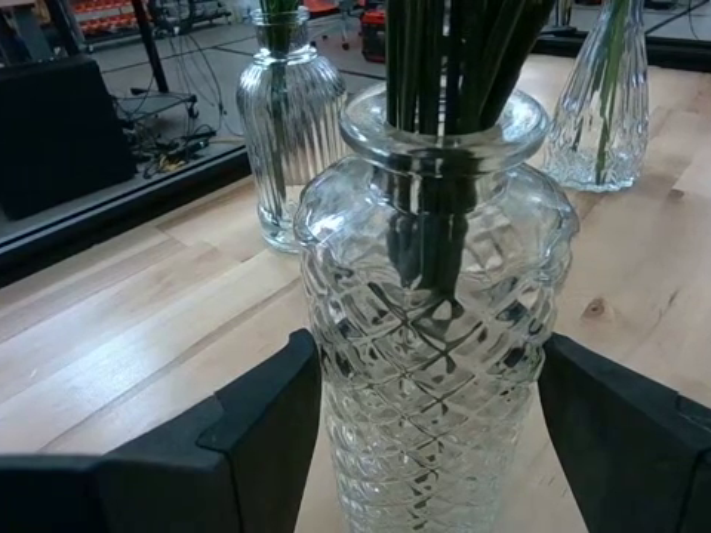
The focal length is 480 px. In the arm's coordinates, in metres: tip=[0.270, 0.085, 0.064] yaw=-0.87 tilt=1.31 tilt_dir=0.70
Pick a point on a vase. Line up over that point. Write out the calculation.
Vase: pixel (437, 224)
Going straight down, the gripper lands at: (432, 354)
Offset right in the picture ~ -0.001 m
Offset up in the picture ~ -0.007 m (measured parallel to the ground, though from here the point appears above the landing spot)
Picture right, in the arm's axes = (cos(yaw), sin(yaw)) = (cos(-0.87), sin(-0.87)) = (0.645, -0.764)
Picture up, in the arm's axes = (-sin(yaw), cos(yaw)) = (0.764, 0.645)
Move = offset right * picture right + offset up * picture up = -0.001 * (0.645, -0.764) + (-0.007) * (0.764, 0.645) = (-0.006, -0.004) m
Goal = tip + move = (0.270, 0.085) + (-0.006, -0.004) = (0.264, 0.081) m
Length of the move = sqrt((-0.006)**2 + (-0.004)**2) = 0.007 m
Lined up before the move (within 0.02 m)? 0.007 < 0.02, so yes
